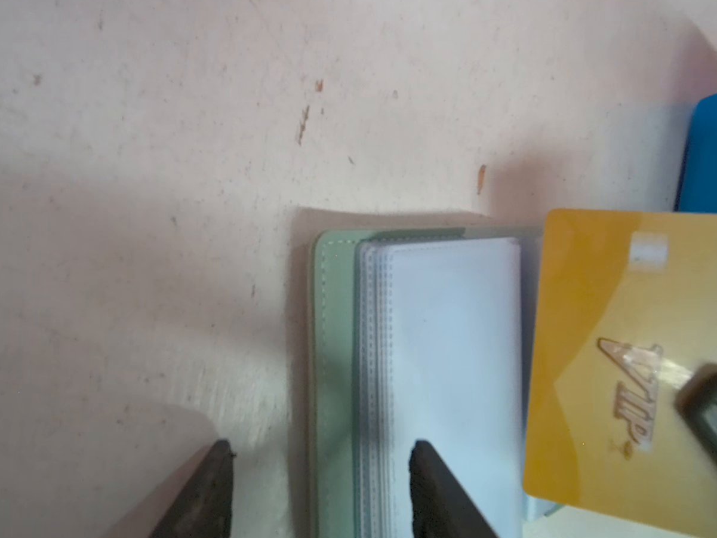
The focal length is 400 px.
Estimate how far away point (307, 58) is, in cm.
10.6
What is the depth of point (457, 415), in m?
0.12
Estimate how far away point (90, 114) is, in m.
0.08
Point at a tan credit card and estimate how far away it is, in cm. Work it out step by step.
Location: (654, 301)
Endpoints: (622, 517), (666, 213)
Span in pixels = √((666 - 622)² + (517 - 213)²) = 307 px
Physical span ≈ 8.3 cm
Depth = focal length · physical span / span in pixels = 400 · 8.3 / 307 = 10.8 cm
